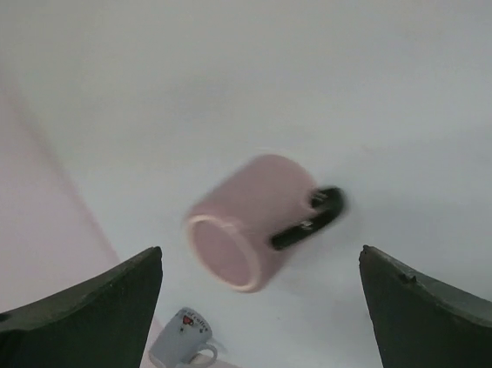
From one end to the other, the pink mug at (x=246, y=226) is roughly 11.4 cm.
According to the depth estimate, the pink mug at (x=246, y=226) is 22.7 cm from the camera.
